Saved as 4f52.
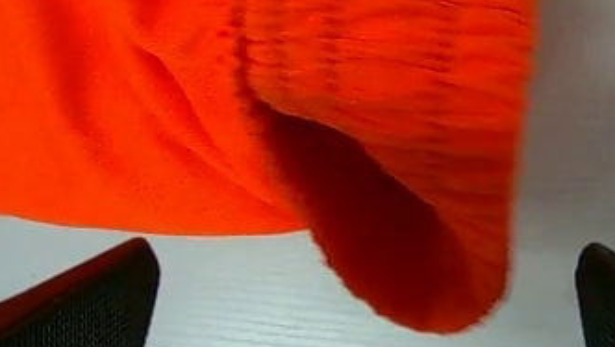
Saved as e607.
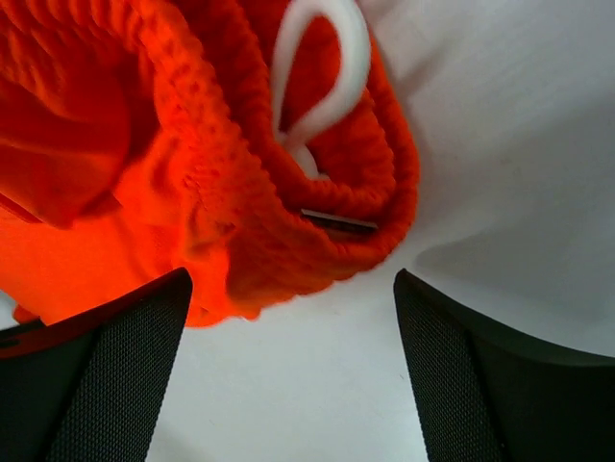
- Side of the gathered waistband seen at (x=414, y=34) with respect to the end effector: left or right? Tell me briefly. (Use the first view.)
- Confirmed: right.
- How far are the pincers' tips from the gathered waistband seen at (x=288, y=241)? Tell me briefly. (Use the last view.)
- 3.9 cm.
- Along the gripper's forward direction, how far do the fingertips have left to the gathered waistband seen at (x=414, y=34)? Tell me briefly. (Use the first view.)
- About 4.3 cm, forward only.
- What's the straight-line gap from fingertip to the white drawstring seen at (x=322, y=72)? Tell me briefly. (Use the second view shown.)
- approx 7.6 cm
